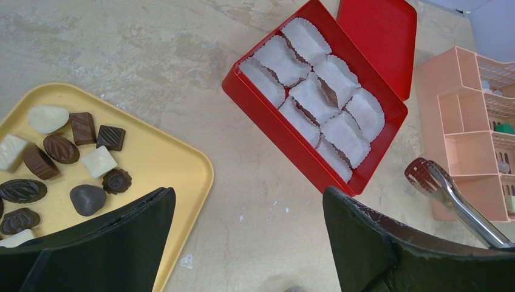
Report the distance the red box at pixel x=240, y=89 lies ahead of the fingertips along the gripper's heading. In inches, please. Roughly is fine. 8 in.
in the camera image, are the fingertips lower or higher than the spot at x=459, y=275 Higher.
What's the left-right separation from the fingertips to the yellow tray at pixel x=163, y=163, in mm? 113 mm left.
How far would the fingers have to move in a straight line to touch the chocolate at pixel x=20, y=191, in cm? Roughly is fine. 25 cm.
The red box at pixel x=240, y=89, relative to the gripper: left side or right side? Left.
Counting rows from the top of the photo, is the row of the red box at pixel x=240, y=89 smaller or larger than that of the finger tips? Smaller.
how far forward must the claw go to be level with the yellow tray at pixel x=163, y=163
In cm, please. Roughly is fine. 12 cm.
